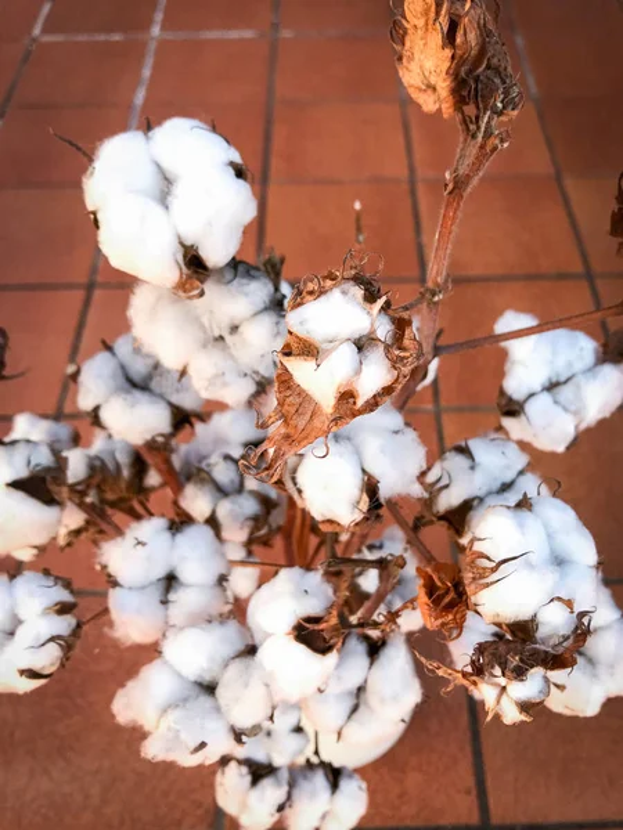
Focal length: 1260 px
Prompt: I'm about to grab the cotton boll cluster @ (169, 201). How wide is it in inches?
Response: 2.9 inches

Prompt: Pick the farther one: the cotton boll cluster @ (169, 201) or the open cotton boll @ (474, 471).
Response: The open cotton boll

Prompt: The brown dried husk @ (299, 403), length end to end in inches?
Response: 3.2 inches

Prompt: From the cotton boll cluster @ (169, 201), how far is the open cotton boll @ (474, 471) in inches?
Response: 8.2 inches

